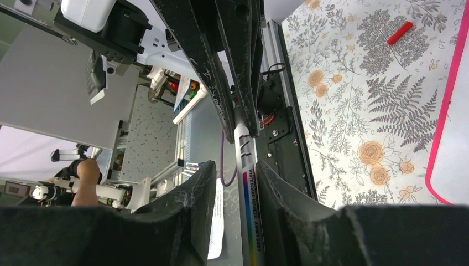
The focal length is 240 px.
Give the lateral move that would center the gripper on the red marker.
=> 290mm to the right
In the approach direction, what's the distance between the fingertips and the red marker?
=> ~319mm
